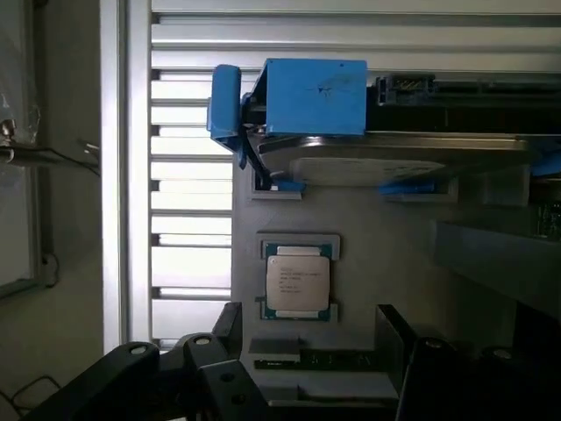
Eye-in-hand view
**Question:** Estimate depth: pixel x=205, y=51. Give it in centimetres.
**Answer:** 24.7

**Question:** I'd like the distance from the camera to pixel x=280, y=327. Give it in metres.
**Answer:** 0.243

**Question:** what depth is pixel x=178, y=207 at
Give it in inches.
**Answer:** 10.0

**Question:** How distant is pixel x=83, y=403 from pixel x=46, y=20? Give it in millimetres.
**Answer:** 1330

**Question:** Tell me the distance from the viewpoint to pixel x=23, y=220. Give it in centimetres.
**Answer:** 98.3

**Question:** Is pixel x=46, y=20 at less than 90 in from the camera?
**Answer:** Yes

